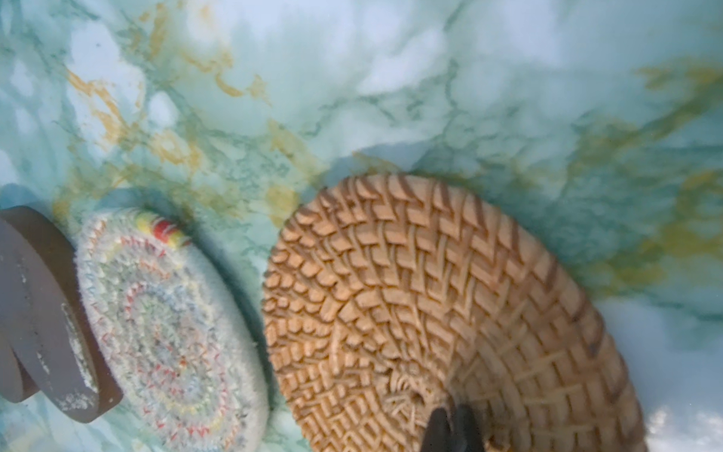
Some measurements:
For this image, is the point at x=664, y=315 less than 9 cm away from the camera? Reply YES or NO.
YES
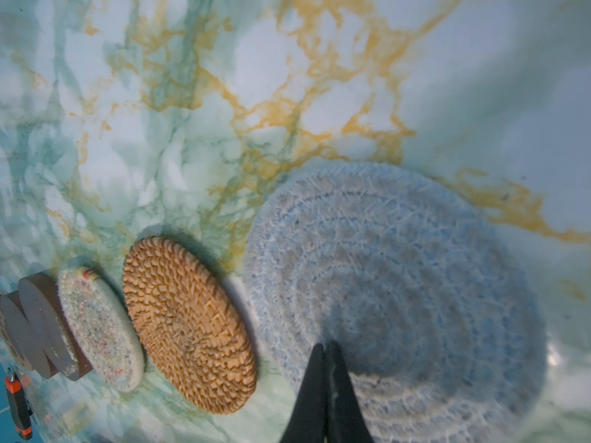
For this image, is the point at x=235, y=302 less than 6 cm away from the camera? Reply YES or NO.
NO
